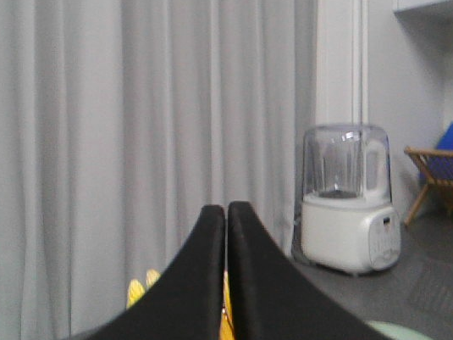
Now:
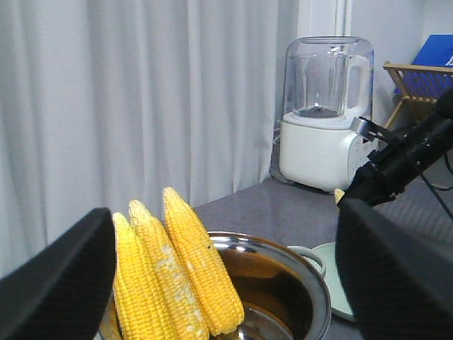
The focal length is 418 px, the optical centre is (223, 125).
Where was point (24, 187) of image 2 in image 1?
[54, 262]
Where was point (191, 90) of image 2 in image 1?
[213, 172]
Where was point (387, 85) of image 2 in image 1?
[411, 170]
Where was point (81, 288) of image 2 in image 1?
on the gripper
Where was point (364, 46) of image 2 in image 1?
[378, 133]
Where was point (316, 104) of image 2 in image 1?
[335, 186]
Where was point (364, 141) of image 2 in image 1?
[385, 221]
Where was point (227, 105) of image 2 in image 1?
[247, 187]
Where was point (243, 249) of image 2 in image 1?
hidden
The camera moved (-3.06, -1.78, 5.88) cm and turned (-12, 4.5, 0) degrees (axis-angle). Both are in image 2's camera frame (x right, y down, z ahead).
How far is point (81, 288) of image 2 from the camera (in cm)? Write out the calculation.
In image 1: it moves with the camera, so can't triangulate
Depth ~ 9.5 cm
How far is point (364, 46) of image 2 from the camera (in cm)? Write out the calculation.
In image 1: (378, 133)
Lens distortion: small
With the camera's turn undone = (378, 133) rotated by (12, -4.5, 0) degrees = (344, 45)
Shift in x = 344 - 364 = -20 px
Pixels from centre = 344 - 223 = 121 px
Depth = (focal length * move right - pixels from centre * move ahead) / shift = (418 * (-3.06) - 121 * 5.88) / (-20) = (-1279.08 - 711.48) / (-20) = -1990.56 / (-20) = 99.5 cm
